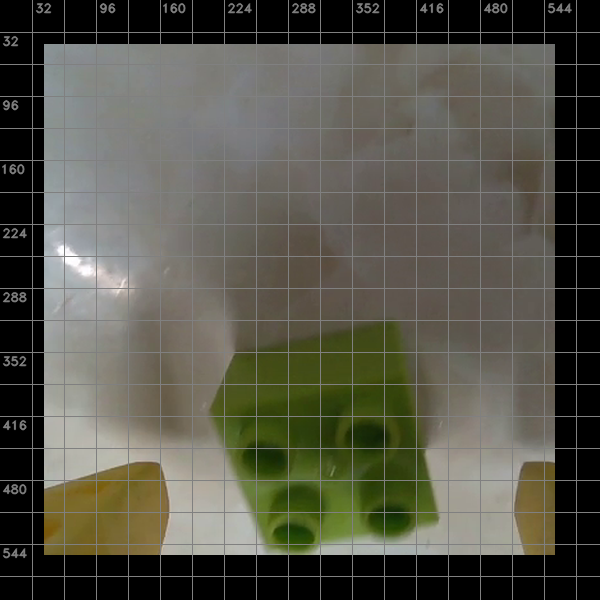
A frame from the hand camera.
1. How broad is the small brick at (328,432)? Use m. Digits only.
0.030
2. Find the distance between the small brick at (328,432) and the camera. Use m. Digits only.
0.079
